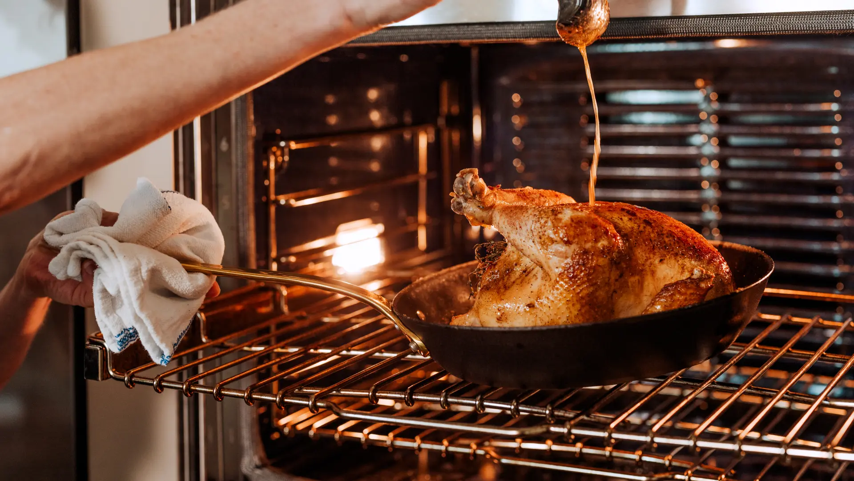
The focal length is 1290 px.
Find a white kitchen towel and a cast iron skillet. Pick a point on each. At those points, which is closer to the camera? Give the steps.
White kitchen towel: at (140, 265), depth: about 100.5 cm
Cast iron skillet: at (564, 340), depth: about 90.1 cm
Compare the depths: 90.1 < 100.5
Answer: cast iron skillet
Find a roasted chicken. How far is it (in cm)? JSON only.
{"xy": [582, 258], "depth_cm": 97.9}
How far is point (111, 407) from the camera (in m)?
1.23
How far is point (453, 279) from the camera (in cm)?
112.3
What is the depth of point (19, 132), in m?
0.94
